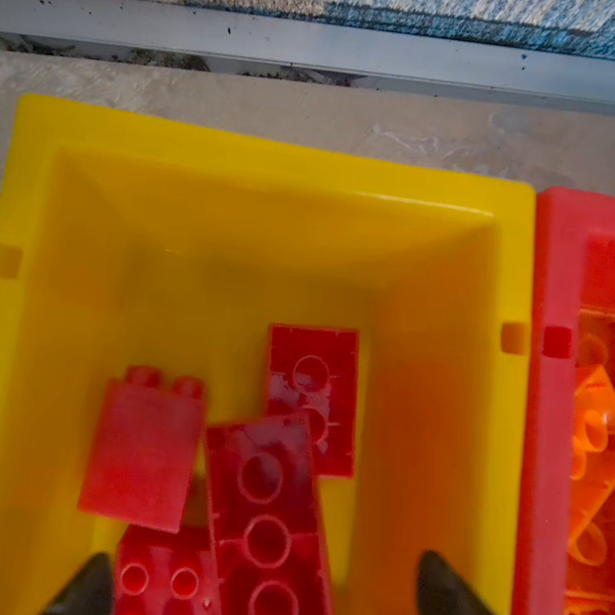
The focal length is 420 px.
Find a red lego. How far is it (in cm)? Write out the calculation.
Location: (313, 356)
Edges: (267, 399), (356, 402)
Size in pixels = sqrt((356 - 267)**2 + (402 - 399)**2) = 89 px
Actual size ~ 3.1 cm
Depth = focal length * actual size / size in pixels = 420 * 3.1 / 89 = 14.6 cm
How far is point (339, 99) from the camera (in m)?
0.181
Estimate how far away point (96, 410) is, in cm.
13.5
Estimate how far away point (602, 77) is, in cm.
21.1
